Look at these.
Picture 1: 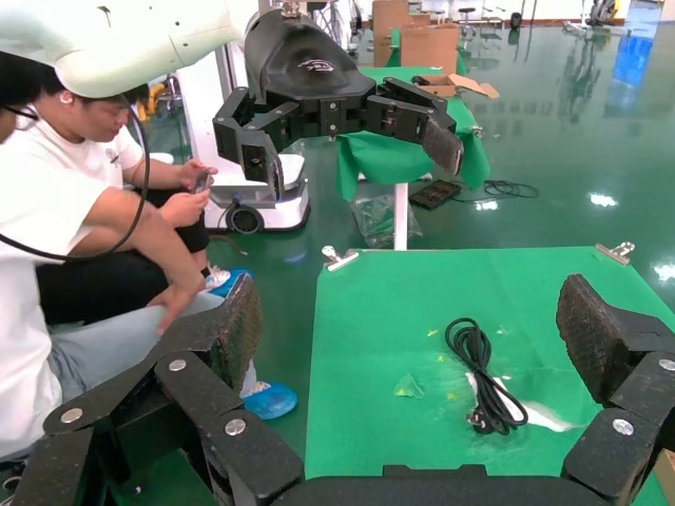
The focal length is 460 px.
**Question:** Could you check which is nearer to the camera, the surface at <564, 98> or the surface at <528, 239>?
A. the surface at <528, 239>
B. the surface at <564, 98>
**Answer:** A.

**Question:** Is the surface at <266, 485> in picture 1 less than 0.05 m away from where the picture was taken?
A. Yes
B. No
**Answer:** B.

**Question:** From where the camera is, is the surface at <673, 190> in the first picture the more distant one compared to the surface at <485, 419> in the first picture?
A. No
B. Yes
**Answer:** B.

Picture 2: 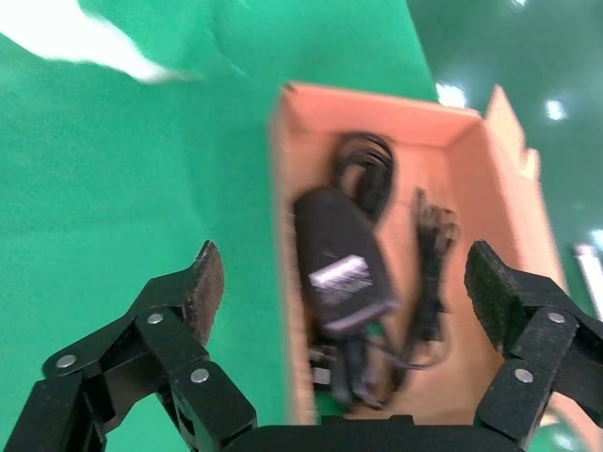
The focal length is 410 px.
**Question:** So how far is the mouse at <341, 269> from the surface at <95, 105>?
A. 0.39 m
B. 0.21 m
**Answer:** B.

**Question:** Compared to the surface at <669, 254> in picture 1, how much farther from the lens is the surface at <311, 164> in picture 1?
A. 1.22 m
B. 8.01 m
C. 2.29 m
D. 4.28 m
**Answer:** A.

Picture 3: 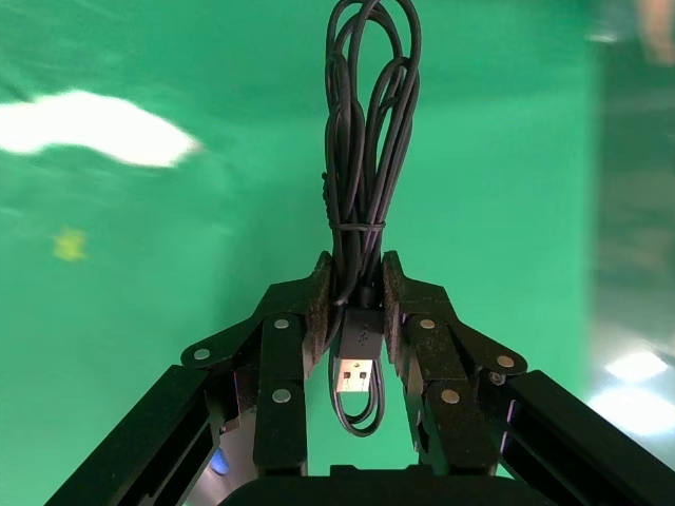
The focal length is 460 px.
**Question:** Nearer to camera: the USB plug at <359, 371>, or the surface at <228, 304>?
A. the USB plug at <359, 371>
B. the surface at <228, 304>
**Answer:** A.

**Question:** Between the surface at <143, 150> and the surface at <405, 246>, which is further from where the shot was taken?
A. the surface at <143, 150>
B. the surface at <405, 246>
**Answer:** B.

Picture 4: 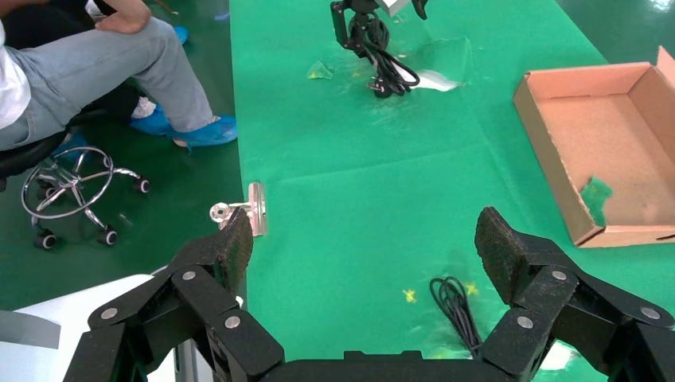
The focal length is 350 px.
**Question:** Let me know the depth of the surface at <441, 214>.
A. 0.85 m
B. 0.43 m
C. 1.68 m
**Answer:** B.

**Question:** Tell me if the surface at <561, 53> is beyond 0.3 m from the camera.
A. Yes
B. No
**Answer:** A.

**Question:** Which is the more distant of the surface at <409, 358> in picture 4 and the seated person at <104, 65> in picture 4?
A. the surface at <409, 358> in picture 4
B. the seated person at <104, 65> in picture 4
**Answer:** B.

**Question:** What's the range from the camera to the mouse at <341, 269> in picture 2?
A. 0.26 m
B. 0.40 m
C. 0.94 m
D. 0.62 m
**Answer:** A.

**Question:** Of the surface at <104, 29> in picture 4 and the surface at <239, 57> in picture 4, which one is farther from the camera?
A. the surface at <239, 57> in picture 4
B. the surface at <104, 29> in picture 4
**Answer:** B.

